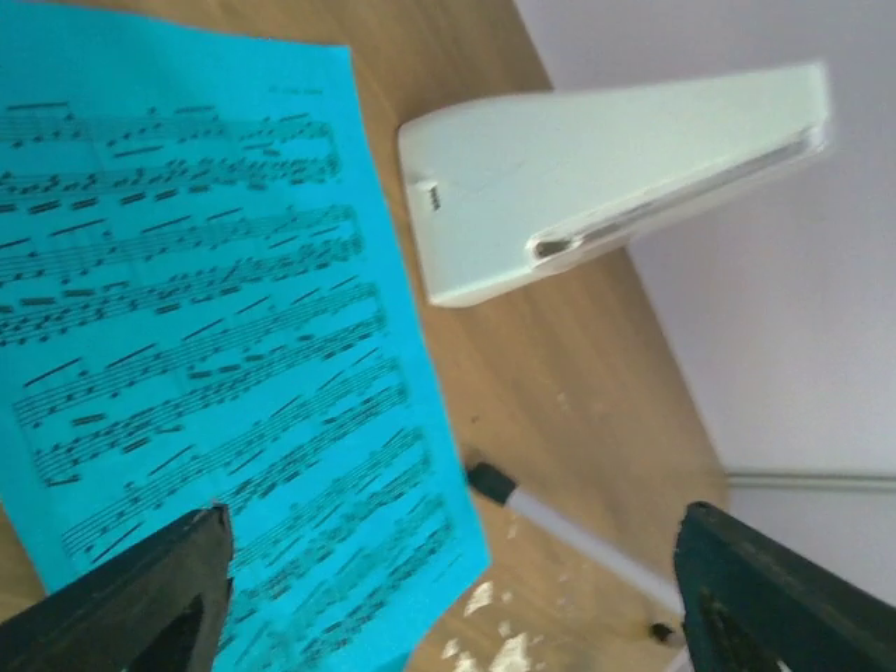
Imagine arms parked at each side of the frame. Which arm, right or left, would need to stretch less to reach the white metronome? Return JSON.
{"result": "right"}
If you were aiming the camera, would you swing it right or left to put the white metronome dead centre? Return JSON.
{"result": "right"}
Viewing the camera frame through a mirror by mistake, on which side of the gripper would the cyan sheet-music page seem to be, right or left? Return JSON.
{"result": "right"}
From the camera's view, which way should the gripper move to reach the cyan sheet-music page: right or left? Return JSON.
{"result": "left"}
